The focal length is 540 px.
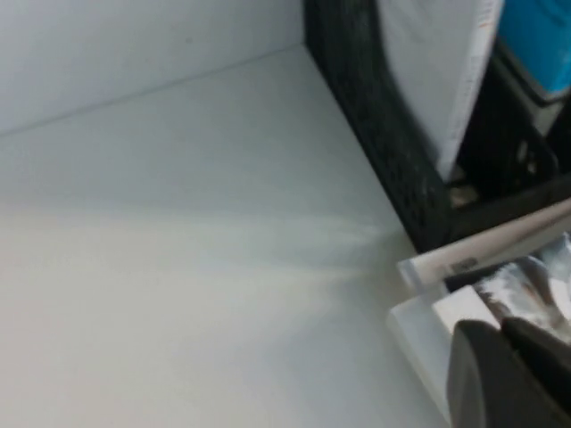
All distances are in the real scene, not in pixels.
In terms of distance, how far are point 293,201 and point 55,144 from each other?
25.1cm

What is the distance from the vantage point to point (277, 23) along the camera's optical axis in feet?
1.891

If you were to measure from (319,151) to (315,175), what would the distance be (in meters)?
0.029

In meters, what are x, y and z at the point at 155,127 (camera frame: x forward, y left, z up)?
(0.564, 0.132, 0.098)

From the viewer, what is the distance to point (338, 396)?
1.425 feet

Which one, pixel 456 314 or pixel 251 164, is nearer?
pixel 456 314

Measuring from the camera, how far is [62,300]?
476mm

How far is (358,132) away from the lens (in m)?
0.544

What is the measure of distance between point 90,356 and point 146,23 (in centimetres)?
30.9

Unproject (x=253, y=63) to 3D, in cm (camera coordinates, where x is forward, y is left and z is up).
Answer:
(60.0, 3.1, 17.5)

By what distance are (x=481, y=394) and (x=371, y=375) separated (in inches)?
14.64

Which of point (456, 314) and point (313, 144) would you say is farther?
point (313, 144)

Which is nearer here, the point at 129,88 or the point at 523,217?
the point at 523,217

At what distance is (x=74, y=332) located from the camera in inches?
18.16

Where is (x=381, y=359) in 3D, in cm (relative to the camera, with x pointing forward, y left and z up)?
(44.8, -8.2, -11.5)

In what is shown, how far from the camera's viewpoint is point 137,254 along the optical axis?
496mm

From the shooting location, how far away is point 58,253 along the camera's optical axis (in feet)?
1.631

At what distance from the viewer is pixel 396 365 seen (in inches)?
17.54

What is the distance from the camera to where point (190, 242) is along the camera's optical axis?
502 millimetres

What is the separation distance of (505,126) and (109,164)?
370 millimetres

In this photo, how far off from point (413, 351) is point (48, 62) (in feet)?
1.371
